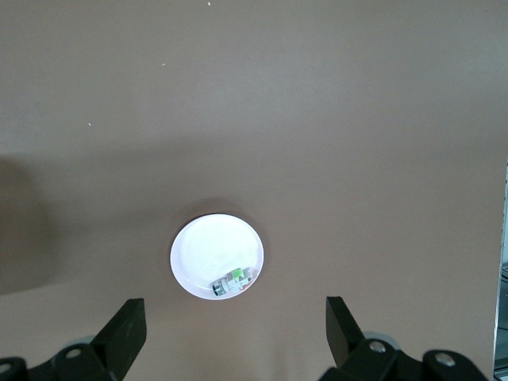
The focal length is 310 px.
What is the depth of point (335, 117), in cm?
59.5
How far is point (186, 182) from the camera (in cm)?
58.5
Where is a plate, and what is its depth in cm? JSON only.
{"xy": [216, 245], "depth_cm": 61.6}
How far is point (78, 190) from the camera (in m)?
0.560
